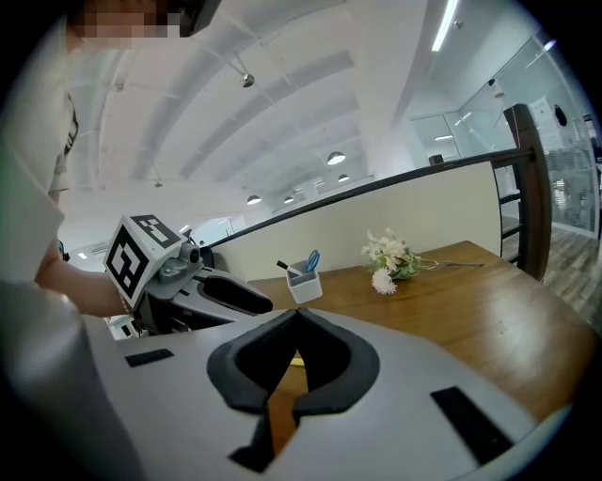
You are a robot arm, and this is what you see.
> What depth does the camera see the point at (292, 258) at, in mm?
625
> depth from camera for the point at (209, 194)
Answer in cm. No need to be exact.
446
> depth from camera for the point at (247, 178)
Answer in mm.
5007
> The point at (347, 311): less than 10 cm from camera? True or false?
false
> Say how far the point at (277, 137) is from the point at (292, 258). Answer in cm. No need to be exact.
415
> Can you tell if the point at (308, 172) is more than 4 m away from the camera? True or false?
true
